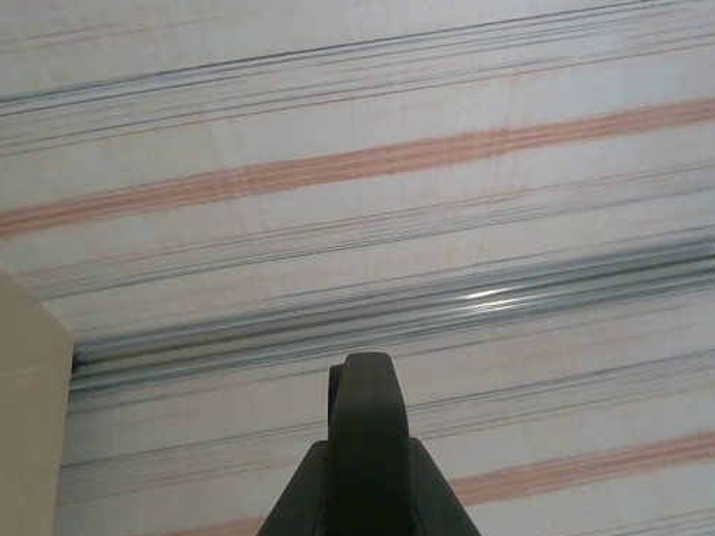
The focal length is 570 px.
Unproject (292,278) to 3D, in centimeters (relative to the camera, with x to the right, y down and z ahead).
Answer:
(-8.4, 1.3, 73.1)

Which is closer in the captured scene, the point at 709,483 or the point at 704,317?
the point at 709,483

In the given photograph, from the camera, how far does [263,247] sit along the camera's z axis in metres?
0.668

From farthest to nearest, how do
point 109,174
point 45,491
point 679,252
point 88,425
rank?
1. point 679,252
2. point 88,425
3. point 45,491
4. point 109,174

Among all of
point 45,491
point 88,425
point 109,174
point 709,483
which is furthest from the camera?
point 88,425

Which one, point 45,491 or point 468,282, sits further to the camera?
point 468,282

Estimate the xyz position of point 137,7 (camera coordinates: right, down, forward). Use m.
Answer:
(-0.159, -0.188, 0.406)

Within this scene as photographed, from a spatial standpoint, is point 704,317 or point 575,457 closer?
point 575,457

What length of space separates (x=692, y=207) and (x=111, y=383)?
0.832 metres

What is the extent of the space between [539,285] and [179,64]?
1.908 ft

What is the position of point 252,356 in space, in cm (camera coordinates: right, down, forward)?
(-15.1, 12.6, 80.4)

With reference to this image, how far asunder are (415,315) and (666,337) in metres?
0.359

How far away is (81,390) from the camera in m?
0.786

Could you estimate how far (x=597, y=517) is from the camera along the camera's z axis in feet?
2.220

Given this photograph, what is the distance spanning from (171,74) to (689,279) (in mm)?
770

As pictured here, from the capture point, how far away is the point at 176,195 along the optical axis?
0.573m

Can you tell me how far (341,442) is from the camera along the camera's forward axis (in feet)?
0.254

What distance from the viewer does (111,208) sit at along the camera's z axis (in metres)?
0.573

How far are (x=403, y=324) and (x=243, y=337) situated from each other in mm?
230

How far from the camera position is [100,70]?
442mm

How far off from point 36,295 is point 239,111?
1.216 feet

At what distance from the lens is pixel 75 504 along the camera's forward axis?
0.710 meters

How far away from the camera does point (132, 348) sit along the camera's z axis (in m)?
0.792
